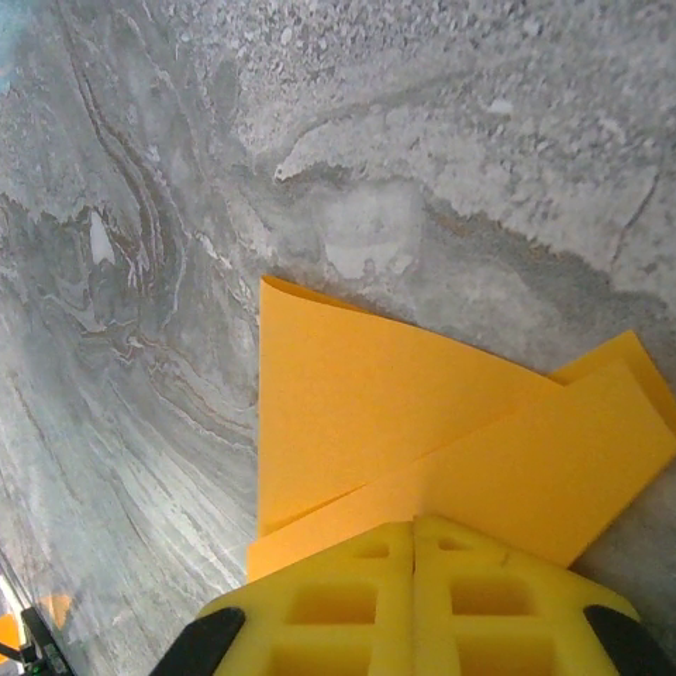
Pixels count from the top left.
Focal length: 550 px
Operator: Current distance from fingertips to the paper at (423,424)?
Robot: approximately 0.9 inches
